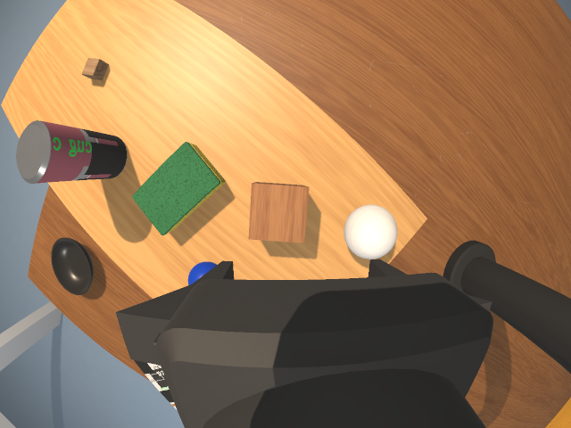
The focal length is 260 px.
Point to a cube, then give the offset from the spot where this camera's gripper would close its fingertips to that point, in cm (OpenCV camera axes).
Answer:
(95, 69), offset (-24.4, -20.9, 10.2)

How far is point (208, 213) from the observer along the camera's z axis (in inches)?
11.24

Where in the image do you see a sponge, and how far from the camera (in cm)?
(177, 188), 24.9 cm

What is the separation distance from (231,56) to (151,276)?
281 mm

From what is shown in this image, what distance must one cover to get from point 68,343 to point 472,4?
2086 millimetres

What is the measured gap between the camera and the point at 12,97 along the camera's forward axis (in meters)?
0.24

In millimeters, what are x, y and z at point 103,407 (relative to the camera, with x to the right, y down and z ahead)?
(-1216, 1300, 1128)

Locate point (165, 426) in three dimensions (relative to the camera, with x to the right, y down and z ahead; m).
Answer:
(-0.746, 1.323, 1.145)

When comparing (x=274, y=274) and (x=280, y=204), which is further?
(x=274, y=274)

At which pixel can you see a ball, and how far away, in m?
[370,232], 0.238 m

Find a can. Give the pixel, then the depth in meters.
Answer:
(68,153), 0.167 meters

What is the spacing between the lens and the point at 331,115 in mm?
274

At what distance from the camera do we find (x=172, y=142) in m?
0.27

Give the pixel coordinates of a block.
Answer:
(278, 212)

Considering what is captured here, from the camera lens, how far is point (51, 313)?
90.2cm

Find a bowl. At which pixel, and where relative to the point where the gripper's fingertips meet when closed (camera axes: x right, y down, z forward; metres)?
(72, 266), offset (-0.312, 0.045, 0.156)

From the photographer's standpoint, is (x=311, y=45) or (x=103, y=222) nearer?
(x=311, y=45)

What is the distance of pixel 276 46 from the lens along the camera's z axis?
261 millimetres

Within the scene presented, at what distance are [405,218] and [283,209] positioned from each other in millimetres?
156

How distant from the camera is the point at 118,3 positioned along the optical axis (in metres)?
0.24

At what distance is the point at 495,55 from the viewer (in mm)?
263

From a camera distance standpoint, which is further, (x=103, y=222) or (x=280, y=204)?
(x=103, y=222)

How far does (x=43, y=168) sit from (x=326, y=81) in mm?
291
